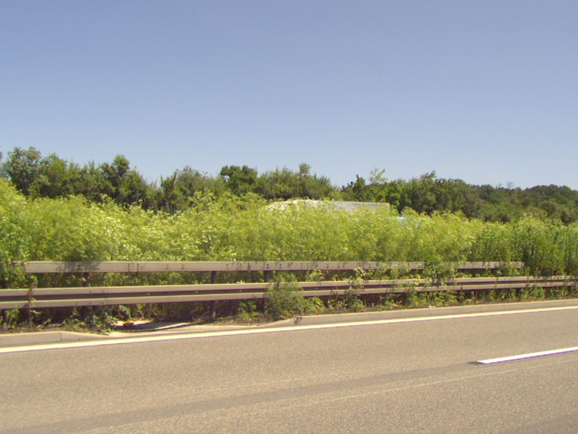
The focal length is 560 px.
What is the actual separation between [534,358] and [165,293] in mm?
6037

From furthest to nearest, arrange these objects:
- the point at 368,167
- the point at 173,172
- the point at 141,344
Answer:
the point at 368,167, the point at 173,172, the point at 141,344

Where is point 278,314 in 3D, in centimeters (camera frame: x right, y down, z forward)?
(-23, 189, 1128)

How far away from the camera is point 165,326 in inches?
403

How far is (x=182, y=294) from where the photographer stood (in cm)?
1039

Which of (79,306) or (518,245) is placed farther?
(518,245)

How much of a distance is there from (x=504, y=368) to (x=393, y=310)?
5.73 meters

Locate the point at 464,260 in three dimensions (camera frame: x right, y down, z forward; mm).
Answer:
(4793, 1179, 16072)

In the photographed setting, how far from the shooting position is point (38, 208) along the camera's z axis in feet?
31.2

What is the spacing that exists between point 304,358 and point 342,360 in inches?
19.7

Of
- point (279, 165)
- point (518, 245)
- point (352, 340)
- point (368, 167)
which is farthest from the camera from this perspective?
point (368, 167)

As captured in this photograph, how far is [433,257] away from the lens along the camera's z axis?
14.8 meters

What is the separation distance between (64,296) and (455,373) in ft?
20.2

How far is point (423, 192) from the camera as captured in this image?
5391 centimetres

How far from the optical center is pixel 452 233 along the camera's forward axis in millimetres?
15501

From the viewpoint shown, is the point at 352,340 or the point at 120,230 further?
the point at 120,230

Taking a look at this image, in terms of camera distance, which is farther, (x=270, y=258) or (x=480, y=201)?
(x=480, y=201)

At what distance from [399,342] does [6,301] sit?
246 inches

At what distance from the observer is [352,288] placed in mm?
12857

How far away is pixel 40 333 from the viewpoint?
829cm

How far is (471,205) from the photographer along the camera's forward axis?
60.3 meters

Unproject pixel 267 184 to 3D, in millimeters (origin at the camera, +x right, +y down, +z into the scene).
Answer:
(-1741, -2423, 43475)

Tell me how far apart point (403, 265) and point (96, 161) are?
91.9 ft
